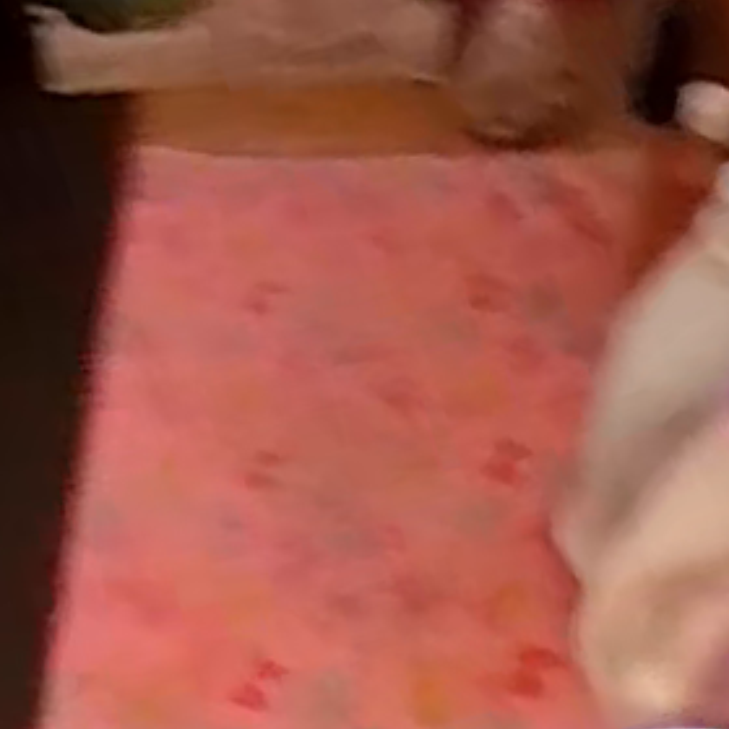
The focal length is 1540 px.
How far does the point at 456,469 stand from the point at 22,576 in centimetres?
30.5

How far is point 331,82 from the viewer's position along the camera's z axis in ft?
4.070

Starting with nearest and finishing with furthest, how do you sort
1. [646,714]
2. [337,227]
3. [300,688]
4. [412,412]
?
[646,714] < [300,688] < [412,412] < [337,227]

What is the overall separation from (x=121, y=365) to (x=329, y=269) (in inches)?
6.88

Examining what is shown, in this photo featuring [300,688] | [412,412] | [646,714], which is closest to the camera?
[646,714]

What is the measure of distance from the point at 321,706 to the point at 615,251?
1.342 ft

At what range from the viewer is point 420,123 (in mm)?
1239

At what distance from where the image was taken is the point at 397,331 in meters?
1.102

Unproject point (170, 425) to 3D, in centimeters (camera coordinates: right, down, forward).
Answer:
(-12.8, 4.0, 103.6)

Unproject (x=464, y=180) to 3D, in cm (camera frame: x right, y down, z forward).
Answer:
(8.0, -14.6, 121.9)

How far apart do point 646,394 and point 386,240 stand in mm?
342

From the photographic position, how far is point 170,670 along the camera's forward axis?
0.907 metres

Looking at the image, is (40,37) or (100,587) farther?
(40,37)

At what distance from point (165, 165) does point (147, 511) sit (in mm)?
346

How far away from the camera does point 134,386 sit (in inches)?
42.12

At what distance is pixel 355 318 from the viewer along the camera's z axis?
1112 millimetres

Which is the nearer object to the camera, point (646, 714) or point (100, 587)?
point (646, 714)

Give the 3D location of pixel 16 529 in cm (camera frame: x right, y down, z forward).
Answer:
(-23.6, 11.2, 107.3)

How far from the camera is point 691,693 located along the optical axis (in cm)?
79.8

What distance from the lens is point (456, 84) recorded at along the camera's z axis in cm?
122.8

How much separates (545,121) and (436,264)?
15.7 cm

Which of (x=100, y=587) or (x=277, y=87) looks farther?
(x=277, y=87)

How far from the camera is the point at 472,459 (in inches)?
39.82
